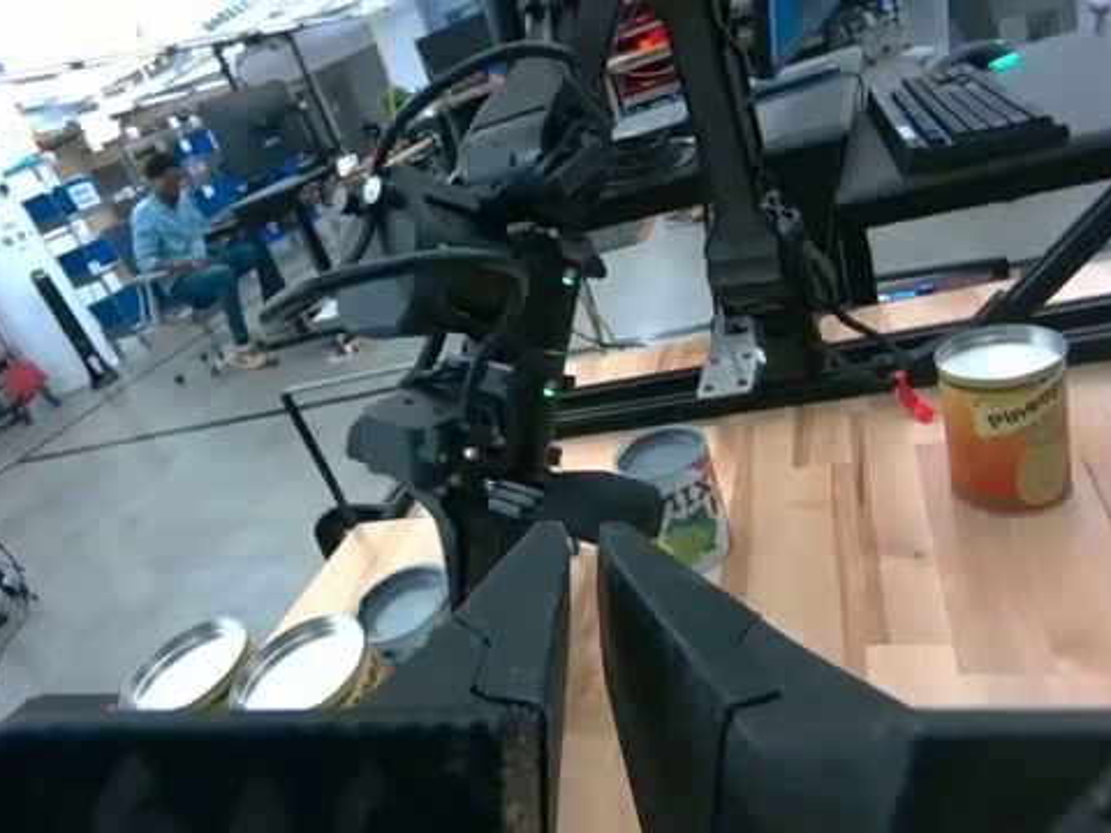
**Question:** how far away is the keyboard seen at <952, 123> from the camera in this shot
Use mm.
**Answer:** 912 mm.

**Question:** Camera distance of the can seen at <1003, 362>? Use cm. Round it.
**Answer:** 45 cm.

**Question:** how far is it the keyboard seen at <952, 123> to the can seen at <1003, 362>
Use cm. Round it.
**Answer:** 62 cm.

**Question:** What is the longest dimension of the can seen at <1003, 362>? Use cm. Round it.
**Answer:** 12 cm.

